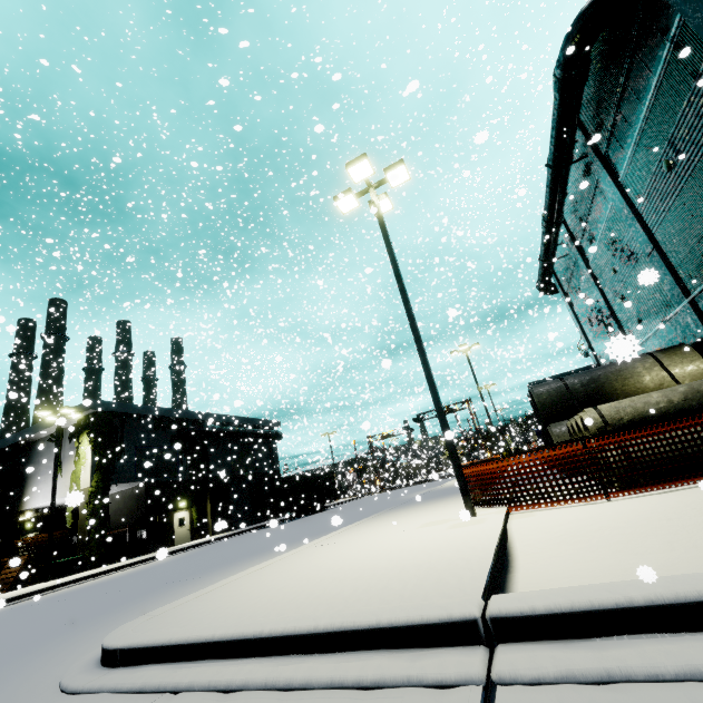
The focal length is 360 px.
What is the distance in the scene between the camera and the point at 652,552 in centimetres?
459

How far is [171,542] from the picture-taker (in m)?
27.4

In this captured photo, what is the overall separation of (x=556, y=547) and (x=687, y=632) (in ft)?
11.9

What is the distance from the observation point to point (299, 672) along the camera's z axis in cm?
299

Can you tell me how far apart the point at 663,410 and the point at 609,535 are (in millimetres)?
4254

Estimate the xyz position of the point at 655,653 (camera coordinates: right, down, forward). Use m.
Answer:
(1.85, 1.84, 2.16)

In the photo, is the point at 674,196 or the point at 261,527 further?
the point at 261,527

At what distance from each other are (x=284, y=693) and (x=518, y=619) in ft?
6.43

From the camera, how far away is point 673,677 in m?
2.01

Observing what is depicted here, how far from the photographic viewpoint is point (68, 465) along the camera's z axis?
83.6ft

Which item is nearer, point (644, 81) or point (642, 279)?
point (642, 279)

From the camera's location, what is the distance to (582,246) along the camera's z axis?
22.9 m

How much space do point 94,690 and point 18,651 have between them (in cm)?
474

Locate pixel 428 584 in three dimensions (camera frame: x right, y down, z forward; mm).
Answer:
(832, 2528, 3853)

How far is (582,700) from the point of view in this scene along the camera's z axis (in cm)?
204

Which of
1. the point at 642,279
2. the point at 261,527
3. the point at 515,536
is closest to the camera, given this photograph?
the point at 642,279

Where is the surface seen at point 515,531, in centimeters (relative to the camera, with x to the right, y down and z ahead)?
(300, 331, 652)

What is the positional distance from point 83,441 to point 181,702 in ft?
90.1

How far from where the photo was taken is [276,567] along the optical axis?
23.7 ft

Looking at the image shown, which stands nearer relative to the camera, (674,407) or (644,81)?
(674,407)

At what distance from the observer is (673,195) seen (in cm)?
1247

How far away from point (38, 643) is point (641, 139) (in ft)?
72.5

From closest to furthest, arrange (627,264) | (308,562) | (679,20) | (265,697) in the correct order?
(265,697)
(308,562)
(679,20)
(627,264)
